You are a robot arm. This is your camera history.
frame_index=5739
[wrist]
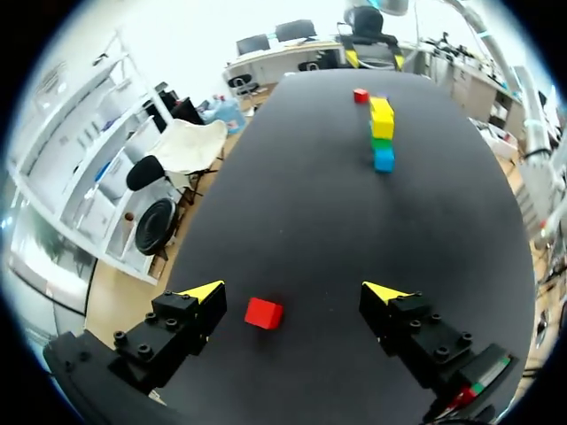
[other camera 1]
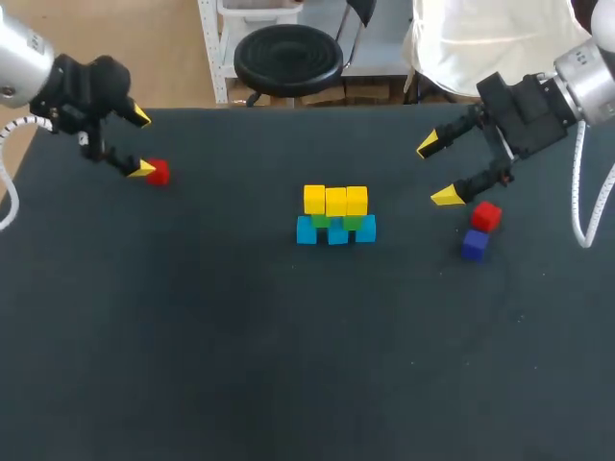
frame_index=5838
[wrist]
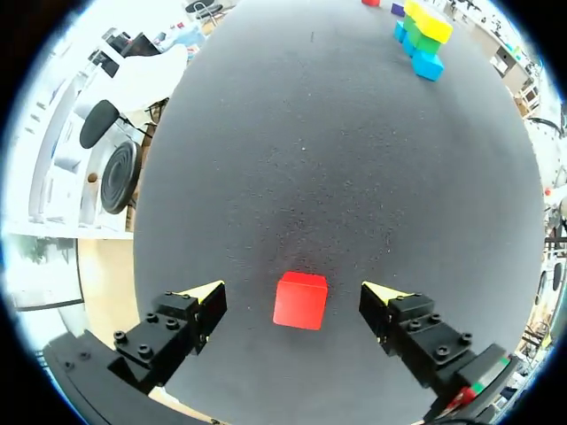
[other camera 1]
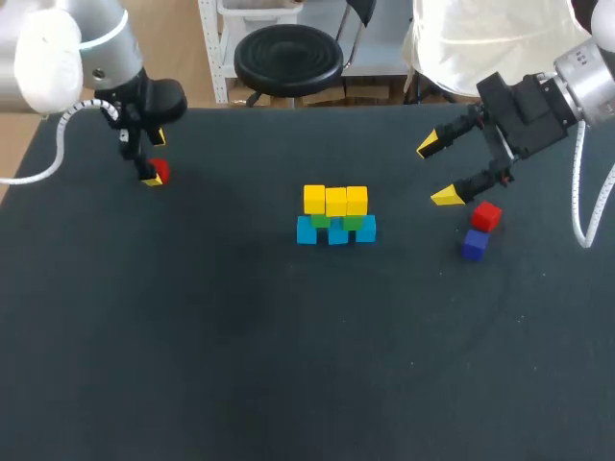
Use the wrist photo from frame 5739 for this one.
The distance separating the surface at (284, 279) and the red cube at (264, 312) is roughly 5.5cm.
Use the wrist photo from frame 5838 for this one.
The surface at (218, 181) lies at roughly 15.3cm from the camera.
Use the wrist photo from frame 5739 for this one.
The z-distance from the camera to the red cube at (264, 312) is 18.3cm.
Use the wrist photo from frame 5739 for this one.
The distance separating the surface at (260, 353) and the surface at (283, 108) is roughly 57.2cm.
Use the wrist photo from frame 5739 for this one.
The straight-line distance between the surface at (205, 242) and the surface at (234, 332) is 15.6cm.
